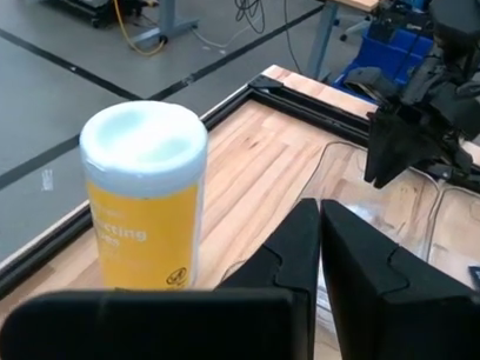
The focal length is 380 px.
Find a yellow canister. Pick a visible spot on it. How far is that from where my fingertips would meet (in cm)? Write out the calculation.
Where the fingertips would meet: at (320, 219), depth ≈ 11.0 cm
Yellow canister: at (145, 138), depth ≈ 32.5 cm
Ahead = object depth − fingertip depth = 32.5 − 11.0 = 21.5 cm
Right of the fingertips ≈ -13.0 cm
Down from the fingertips ≈ -3.1 cm
Straight-line distance = √(ahead² + right² + down²) = √(21.5² + (-13.0)² + (-3.1)²) = 25.3 cm
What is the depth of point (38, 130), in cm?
184.4
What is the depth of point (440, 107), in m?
0.40
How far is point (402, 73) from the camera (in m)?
2.45
